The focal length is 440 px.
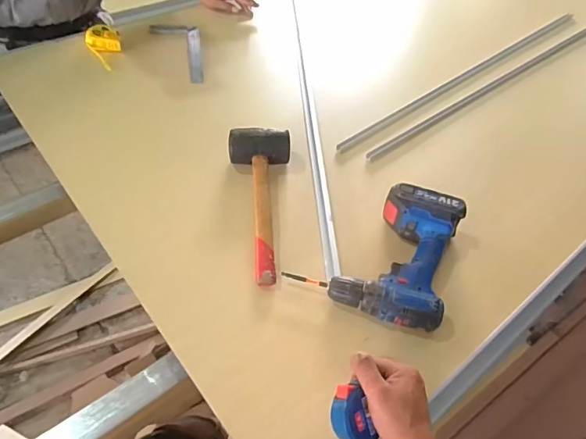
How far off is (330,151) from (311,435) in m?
0.515

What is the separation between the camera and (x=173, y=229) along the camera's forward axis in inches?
28.91

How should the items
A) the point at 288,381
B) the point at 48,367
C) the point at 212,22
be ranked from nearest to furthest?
1. the point at 288,381
2. the point at 212,22
3. the point at 48,367

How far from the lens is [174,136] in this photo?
872 millimetres

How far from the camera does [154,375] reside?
65.3 cm

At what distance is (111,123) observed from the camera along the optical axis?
0.871m

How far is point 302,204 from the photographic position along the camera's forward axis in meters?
0.774

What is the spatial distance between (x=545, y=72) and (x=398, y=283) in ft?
2.872

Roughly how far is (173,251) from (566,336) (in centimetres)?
169.6

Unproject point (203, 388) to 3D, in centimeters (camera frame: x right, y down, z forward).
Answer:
(-11.2, 21.1, 55.4)

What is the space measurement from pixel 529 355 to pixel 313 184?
134.2 cm

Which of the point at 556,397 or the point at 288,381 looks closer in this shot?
the point at 288,381

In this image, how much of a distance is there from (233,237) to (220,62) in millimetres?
566

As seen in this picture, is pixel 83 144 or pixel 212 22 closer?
pixel 83 144

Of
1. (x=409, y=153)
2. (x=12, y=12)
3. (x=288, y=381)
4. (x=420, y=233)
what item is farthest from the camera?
(x=12, y=12)

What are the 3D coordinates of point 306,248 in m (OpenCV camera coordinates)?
(0.022, 0.045, 0.708)

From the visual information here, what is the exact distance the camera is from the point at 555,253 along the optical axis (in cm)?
72.4

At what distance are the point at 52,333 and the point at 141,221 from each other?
117.9 cm

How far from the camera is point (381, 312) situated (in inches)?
23.85

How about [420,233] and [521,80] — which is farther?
[521,80]

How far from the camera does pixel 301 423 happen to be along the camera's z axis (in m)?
0.546

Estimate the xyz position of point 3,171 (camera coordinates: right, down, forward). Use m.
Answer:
(-1.395, -0.232, 2.140)

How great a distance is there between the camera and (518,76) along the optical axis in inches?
44.41
